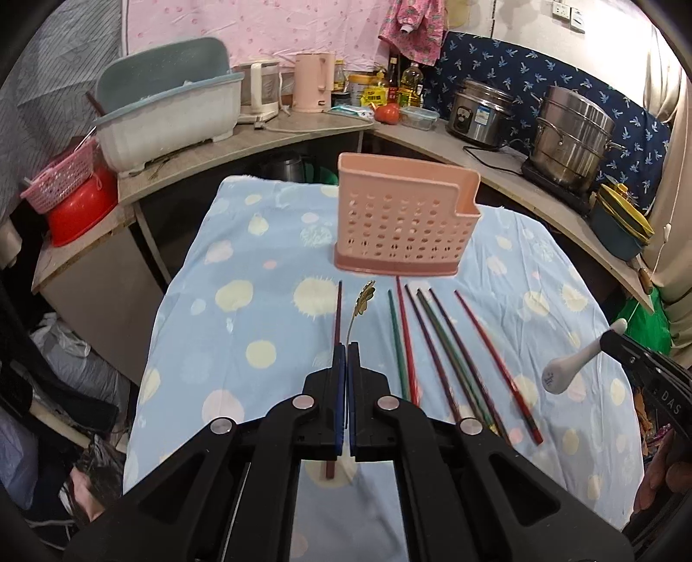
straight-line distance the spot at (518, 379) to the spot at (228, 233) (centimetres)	47.1
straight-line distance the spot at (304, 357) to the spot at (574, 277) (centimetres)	51.6
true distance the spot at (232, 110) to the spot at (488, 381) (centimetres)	77.8
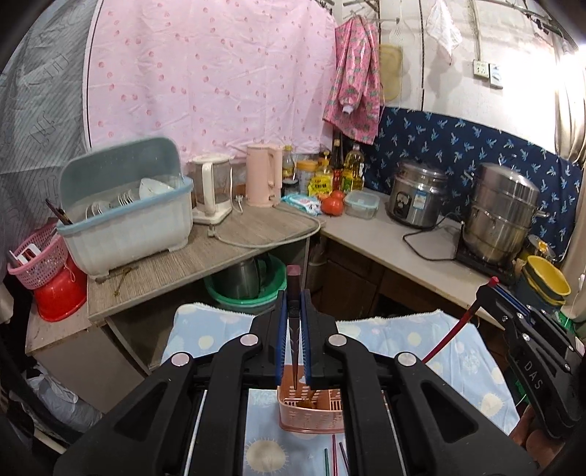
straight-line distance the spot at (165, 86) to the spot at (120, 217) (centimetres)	46.8
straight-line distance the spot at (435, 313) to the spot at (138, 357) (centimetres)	89.6
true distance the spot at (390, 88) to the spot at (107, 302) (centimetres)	156.0
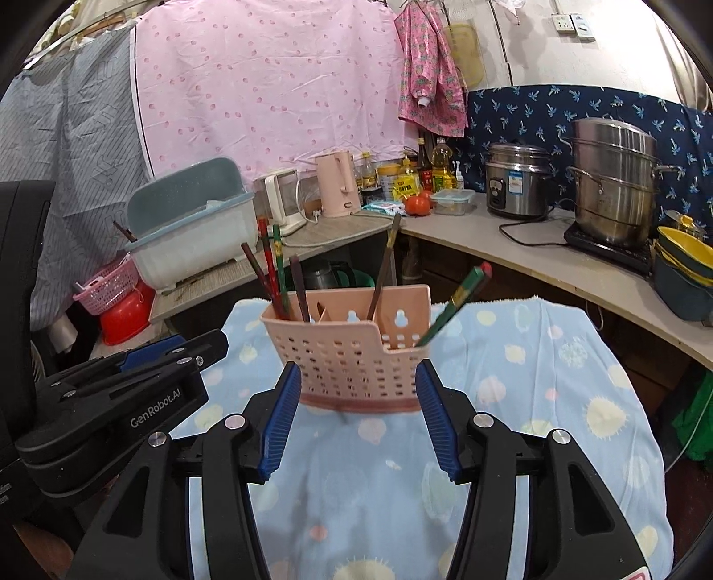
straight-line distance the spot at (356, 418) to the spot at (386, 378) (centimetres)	7.7
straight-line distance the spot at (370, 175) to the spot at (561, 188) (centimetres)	83.8
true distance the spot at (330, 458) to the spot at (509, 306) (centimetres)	38.8
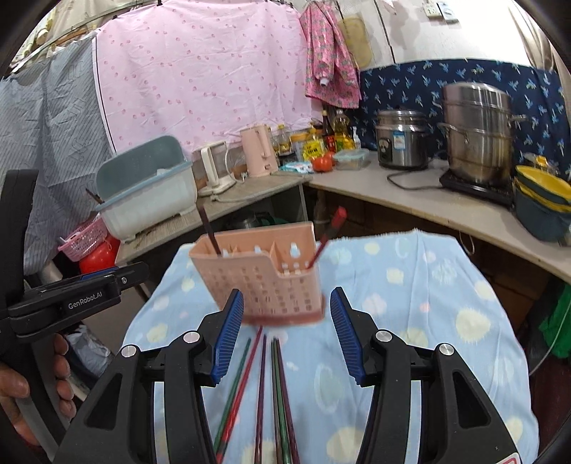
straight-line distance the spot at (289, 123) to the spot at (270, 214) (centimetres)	57.9
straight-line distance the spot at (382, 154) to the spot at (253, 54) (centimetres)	86.8
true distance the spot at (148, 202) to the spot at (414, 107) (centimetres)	126.2
